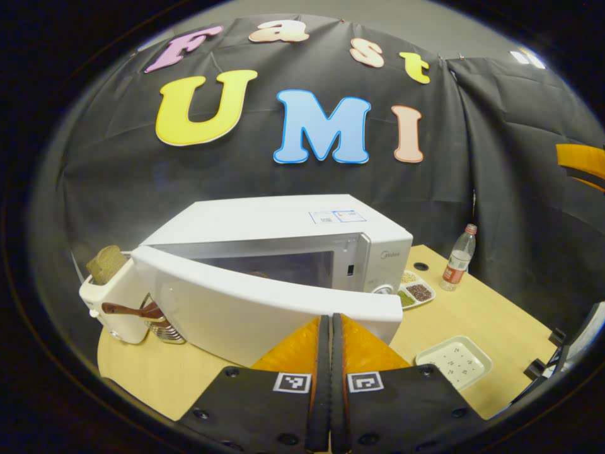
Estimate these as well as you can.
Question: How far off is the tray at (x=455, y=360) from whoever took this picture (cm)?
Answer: 23.2 cm.

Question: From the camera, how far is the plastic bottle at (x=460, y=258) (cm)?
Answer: 41.9 cm.

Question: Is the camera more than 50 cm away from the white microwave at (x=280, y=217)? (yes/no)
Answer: No.

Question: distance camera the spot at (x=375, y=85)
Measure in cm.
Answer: 58.2 cm.

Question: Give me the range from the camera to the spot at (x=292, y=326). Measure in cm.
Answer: 15.3 cm.

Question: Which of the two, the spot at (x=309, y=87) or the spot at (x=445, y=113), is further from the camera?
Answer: The spot at (x=445, y=113).

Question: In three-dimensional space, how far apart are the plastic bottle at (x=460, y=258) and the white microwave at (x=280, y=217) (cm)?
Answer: 48.5 cm.

